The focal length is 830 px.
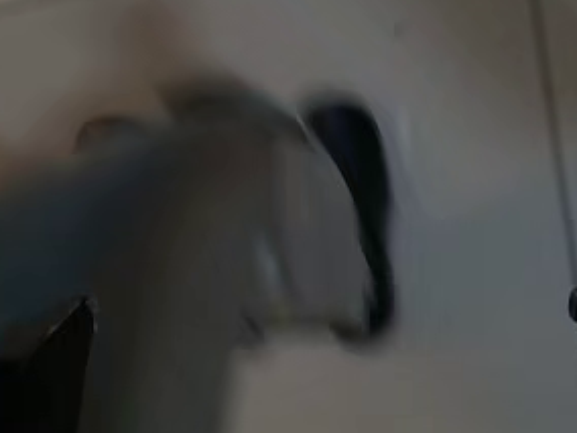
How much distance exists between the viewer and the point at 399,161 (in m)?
0.58

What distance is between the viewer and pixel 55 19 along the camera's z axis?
60.6 centimetres

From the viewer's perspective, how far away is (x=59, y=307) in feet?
0.36

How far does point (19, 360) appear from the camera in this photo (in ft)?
0.29

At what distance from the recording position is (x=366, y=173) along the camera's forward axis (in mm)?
585
